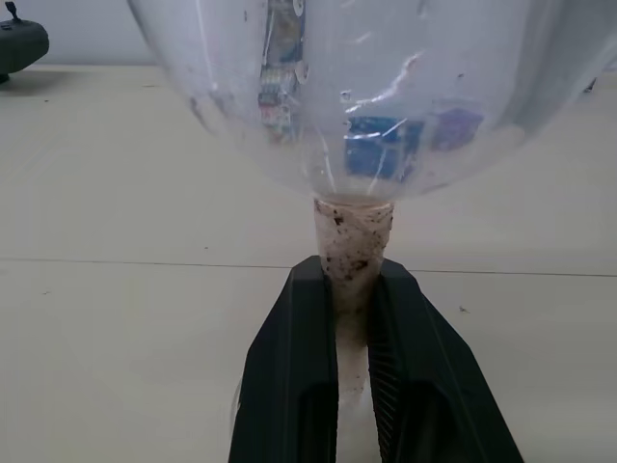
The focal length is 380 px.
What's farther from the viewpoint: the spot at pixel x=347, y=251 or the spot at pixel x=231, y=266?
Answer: That would be the spot at pixel x=231, y=266.
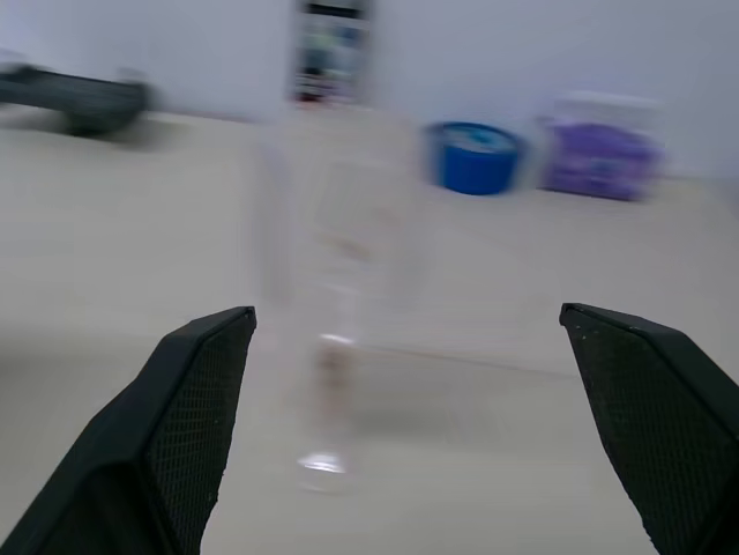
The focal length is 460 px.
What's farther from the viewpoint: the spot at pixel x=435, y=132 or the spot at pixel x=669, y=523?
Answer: That would be the spot at pixel x=435, y=132.
